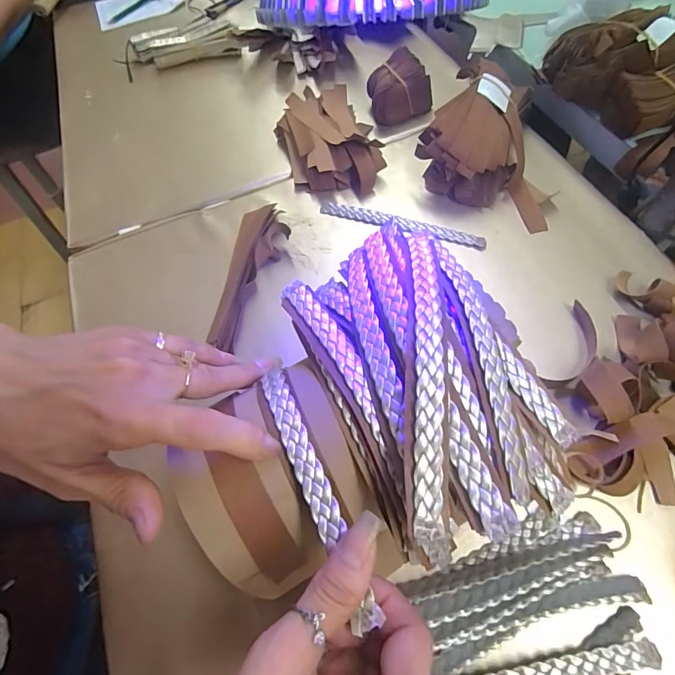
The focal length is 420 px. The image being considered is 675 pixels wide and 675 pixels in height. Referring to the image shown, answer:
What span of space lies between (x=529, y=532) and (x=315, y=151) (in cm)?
38.6

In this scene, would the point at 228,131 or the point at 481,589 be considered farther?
the point at 228,131

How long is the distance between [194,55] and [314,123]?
0.860 ft

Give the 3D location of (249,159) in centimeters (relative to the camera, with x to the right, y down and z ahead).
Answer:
(-10.6, -22.3, 50.1)

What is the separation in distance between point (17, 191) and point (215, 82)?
2.348 ft

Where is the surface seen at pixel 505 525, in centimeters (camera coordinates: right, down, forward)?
(7.1, 7.6, 17.8)

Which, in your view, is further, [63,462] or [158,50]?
[158,50]

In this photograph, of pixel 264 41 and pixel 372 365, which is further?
pixel 264 41

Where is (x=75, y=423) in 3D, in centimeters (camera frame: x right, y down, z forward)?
(-11.6, 3.6, 20.1)

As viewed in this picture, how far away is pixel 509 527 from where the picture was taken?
0.18 metres

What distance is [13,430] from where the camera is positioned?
20.2cm

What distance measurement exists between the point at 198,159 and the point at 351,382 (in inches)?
17.02

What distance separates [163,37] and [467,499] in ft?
2.24

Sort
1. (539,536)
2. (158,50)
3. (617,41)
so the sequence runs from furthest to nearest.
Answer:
(158,50)
(617,41)
(539,536)

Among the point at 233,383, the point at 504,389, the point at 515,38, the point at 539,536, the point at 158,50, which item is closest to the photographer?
the point at 504,389

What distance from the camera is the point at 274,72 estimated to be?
0.55m

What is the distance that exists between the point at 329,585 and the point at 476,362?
0.12 metres

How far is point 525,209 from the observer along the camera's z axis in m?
0.40

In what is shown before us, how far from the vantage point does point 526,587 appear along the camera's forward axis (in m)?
0.26

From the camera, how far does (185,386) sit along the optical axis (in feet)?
0.76

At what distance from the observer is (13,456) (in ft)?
0.67

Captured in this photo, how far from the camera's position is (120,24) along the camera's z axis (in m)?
0.65

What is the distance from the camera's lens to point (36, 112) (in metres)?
0.89
